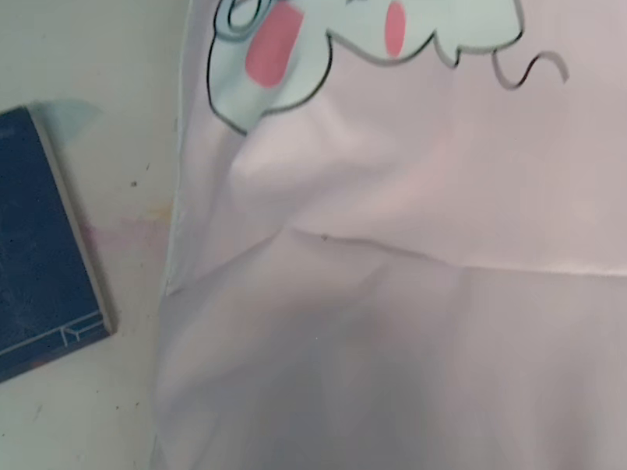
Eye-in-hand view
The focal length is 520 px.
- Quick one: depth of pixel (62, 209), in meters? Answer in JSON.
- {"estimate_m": 0.32}
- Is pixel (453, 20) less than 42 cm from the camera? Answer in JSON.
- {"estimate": true}
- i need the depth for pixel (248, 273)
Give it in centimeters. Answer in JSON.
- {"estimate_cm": 19}
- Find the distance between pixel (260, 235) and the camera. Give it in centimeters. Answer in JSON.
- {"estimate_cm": 19}
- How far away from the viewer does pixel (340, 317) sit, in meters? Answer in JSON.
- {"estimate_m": 0.18}
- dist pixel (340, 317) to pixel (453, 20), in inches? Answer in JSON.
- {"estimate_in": 5}
